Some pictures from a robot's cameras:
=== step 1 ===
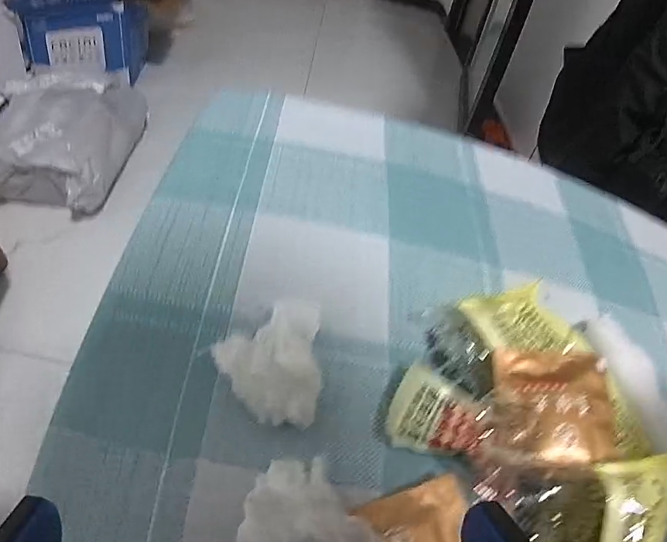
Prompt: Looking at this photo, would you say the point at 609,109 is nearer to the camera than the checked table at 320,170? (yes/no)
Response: No.

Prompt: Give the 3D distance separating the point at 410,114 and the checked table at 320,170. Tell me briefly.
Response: Straight line: 1085mm.

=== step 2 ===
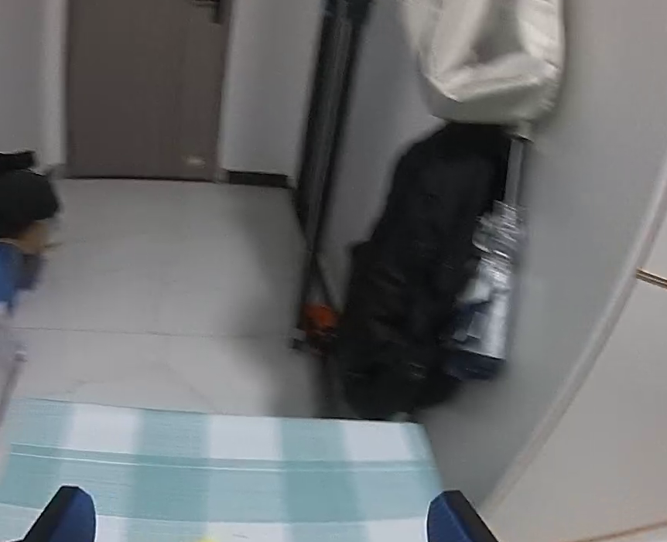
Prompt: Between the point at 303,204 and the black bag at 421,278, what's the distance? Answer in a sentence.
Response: It comes to 1697mm.

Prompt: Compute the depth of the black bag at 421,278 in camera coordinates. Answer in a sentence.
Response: The black bag at 421,278 sits about 602mm away.

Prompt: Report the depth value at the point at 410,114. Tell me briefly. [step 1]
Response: Maybe 1287mm.

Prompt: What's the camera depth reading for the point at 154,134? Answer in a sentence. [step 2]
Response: That's 2334mm.

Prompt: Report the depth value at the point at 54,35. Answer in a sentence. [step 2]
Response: It's about 1898mm away.

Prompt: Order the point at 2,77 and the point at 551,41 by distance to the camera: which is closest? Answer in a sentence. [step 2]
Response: It looks like the point at 551,41 is nearer.

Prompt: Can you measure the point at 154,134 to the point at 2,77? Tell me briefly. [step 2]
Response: Around 924mm, point to point.

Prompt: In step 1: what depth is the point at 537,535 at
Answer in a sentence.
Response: I'd estimate 159mm.

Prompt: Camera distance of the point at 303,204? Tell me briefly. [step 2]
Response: Somewhere near 2249mm.

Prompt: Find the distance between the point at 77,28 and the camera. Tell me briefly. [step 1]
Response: Approximately 956mm.

